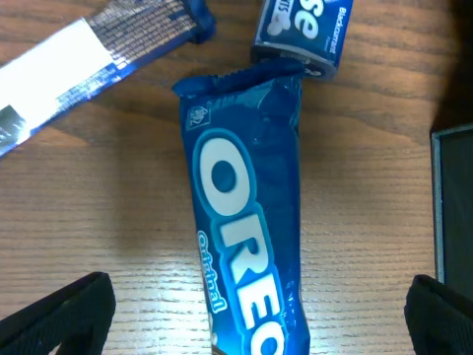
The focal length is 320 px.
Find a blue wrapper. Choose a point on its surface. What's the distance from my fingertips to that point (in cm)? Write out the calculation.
Where the fingertips would meet: at (255, 291), depth ≈ 9.5 cm
Blue wrapper: at (240, 106), depth ≈ 11.8 cm
Forward = object depth - fingertip depth = 11.8 - 9.5 = 2.3 cm
Right of the fingertips ≈ -0.5 cm
Down from the fingertips ≈ -6.0 cm
Distance = √(forward² + right² + down²) = √(2.3² + (-0.5)² + (-6.0)²) = 6.4 cm
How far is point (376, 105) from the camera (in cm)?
16.1
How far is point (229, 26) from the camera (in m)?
0.153
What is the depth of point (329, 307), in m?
0.161
